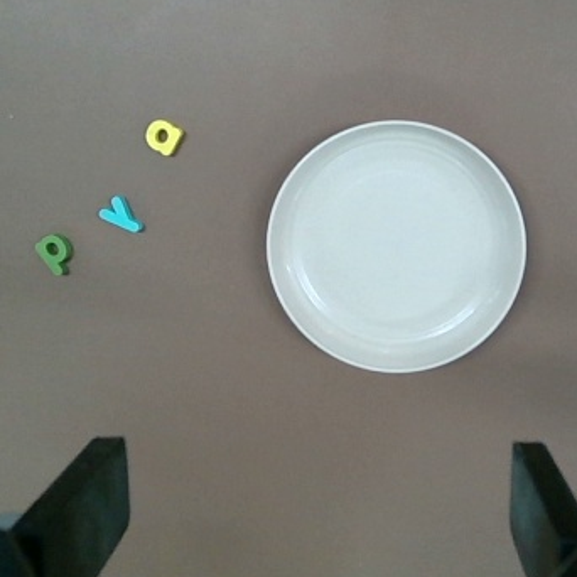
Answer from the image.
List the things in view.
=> A pale plate, a yellow letter, a blue letter, a green letter and two dark gripper fingers.
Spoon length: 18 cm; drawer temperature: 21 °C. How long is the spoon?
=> The spoon is 18 cm long.
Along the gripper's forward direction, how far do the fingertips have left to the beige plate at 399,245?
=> About 36.0cm.
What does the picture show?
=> A camera looks down on a pale round plate and three small colored letters on a brown surface, with dark gripper fingers at the lower corners.
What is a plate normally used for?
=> Serving or holding food.
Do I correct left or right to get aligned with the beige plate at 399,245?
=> Right for the beige plate at 399,245.
